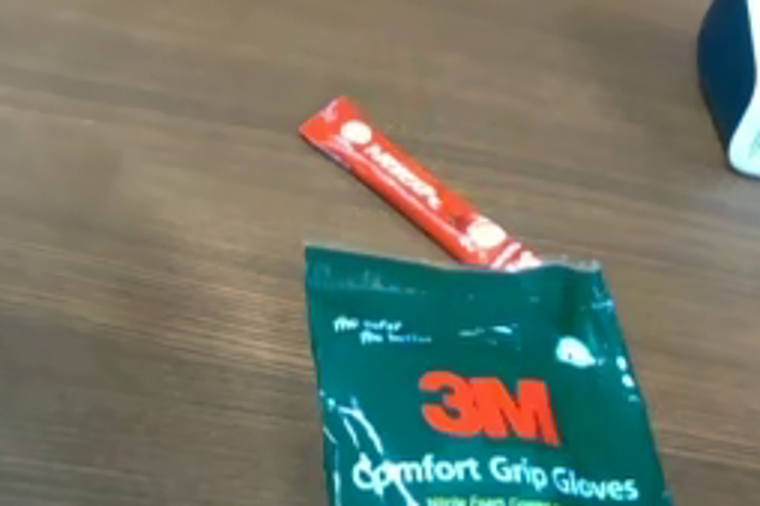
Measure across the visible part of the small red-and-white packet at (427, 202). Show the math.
Physical span ≈ 12.1 cm
Edges: (320, 113), (506, 269)
Apparent span = sqrt((506 - 320)^2 + (269 - 113)^2) = 243 px
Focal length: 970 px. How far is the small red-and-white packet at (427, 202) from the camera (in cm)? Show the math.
Depth = focal length * physical span / apparent span = 970 * 12.1 / 243 = 48.3 cm
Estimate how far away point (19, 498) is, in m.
0.32
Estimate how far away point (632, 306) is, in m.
0.45
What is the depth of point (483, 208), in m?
0.48
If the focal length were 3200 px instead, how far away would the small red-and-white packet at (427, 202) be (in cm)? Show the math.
Depth = focal length * physical span / apparent span = 3200 * 12.1 / 243 = 159.3 cm
